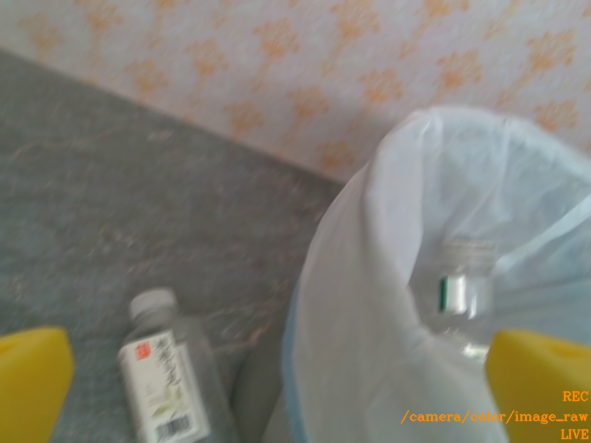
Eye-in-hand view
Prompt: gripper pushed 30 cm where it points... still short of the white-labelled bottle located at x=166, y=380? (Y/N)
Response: N.

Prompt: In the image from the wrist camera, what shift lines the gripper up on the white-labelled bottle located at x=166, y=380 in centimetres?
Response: 8.6 cm left; 19.9 cm down.

